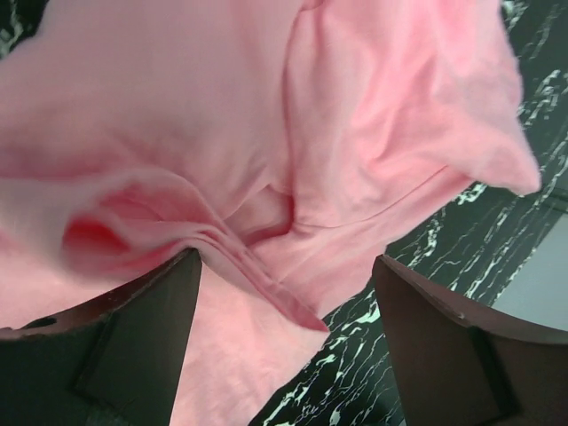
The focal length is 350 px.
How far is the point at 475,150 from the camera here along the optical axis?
0.725ft

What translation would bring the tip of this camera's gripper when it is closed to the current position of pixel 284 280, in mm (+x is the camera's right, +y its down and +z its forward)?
(0, 20, 64)

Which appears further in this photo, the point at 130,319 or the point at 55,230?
the point at 55,230

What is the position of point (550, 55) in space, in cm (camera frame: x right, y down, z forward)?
(23.6, -14.5, 30.9)

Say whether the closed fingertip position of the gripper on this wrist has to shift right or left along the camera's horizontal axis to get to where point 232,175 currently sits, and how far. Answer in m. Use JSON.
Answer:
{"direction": "left", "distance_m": 0.025}

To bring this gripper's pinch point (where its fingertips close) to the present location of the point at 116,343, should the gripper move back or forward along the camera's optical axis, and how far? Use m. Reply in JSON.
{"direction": "back", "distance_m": 0.070}

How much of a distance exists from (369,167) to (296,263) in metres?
0.08

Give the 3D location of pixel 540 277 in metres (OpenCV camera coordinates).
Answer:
(0.388, 0.093, 0.527)

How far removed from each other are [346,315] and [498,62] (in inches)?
8.67

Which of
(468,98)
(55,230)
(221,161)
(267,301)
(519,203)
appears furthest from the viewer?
(519,203)

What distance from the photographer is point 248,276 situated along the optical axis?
0.584 feet

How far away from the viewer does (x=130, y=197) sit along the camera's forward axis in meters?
0.14

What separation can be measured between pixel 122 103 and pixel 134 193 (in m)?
0.04

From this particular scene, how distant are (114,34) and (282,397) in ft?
0.93

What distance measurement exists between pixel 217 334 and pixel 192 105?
0.403ft

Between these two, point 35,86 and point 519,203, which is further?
point 519,203

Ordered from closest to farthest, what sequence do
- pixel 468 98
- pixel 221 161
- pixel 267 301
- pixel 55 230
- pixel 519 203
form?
pixel 55 230 < pixel 221 161 < pixel 267 301 < pixel 468 98 < pixel 519 203

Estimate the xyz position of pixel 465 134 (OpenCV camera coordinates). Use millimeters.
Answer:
(109, -51, 212)

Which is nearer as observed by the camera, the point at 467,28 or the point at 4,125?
the point at 4,125

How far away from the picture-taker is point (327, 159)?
18.4 cm

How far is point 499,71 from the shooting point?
0.773 ft

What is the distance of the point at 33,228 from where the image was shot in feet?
0.39

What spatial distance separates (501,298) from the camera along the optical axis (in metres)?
0.51

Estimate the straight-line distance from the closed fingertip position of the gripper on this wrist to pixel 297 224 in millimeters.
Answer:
48

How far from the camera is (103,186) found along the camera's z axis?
0.13 meters

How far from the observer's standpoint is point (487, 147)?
221 mm

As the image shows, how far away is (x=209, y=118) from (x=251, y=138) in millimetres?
23
